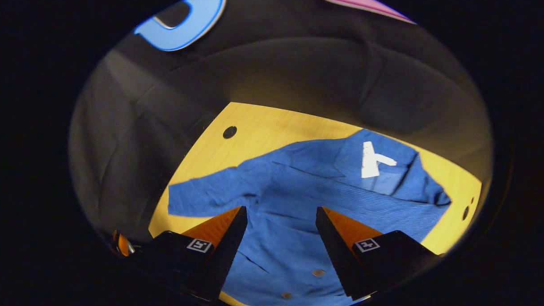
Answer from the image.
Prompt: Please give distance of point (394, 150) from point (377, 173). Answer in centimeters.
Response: 7.8 cm

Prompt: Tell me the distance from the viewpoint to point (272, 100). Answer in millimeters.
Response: 379 mm

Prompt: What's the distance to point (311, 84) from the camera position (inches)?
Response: 9.8 in

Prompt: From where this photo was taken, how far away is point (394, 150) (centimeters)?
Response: 23.0 cm

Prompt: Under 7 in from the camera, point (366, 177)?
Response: no

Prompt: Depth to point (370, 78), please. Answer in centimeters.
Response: 15.9 cm

